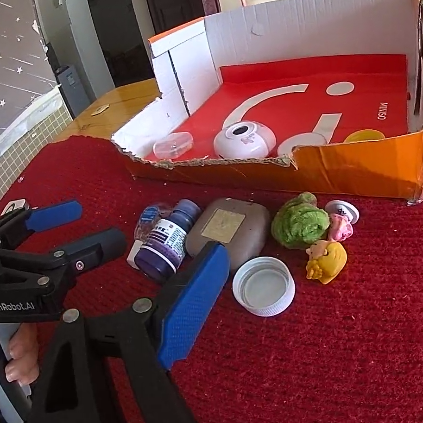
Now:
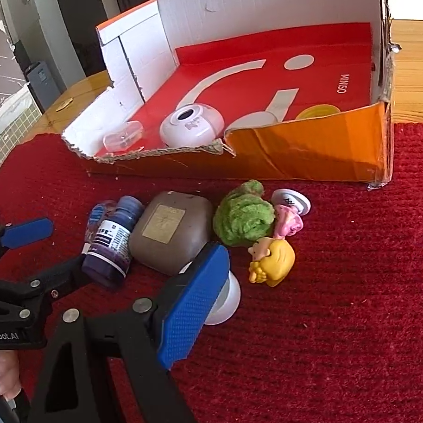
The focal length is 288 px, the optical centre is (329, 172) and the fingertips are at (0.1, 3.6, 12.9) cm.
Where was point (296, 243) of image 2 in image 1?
[346, 247]
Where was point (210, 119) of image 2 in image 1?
[264, 136]
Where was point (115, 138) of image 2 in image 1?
[165, 147]
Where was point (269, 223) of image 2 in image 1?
[324, 228]
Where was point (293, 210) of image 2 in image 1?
[345, 218]
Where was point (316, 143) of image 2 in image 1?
[368, 162]
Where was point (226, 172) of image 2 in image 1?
[280, 184]
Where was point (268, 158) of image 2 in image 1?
[326, 173]
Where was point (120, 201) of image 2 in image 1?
[178, 204]
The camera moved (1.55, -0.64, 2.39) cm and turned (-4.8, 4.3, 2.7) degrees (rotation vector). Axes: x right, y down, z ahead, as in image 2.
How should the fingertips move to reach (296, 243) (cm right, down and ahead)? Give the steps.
Match in image 1: (346, 247)
Lens distortion: small
Corrected for the turn = (346, 247) rotated by (4.8, -4.3, -2.7) degrees = (327, 221)
Parallax in x = 327 − 296 = 31 px
Pixels from centre = 327 − 329 = -2 px
Depth = (focal length × move right − pixels from centre × move ahead) ÷ parallax = (288 × 1.55 − (-2) × 2.39) ÷ 31 = (446.4 − (-4.78)) ÷ 31 = 451.18 ÷ 31 = 14.6 cm
Right of the camera = (x − centre x) × depth ÷ focal length = (296 − 329) × 14.6 ÷ 288 = -1.7 cm
Down from the camera = (y − centre y) × depth ÷ focal length = (243 − 172) × 14.6 ÷ 288 = 3.6 cm
From the fingertips = (right, down, depth) − fingertips = (-1.7, 3.6, 14.6) − (0.1, 3.6, 12.9) = (-1.8, 0.0, 1.7) cm
Is that point where the fingertips would close? no
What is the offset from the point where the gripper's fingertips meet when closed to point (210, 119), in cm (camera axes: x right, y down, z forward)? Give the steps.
Match in image 1: (264, 136)
Lens distortion: too large to triangulate
Depth by eye ≈ 20.5 cm
Right of the camera ≈ -9.2 cm
Down from the camera ≈ -4.1 cm
From the fingertips = (right, down, depth) − fingertips = (-9.2, -4.1, 20.5) − (0.1, 3.6, 12.9) = (-9.3, -7.7, 7.6) cm
Is that point where the fingertips would close? no
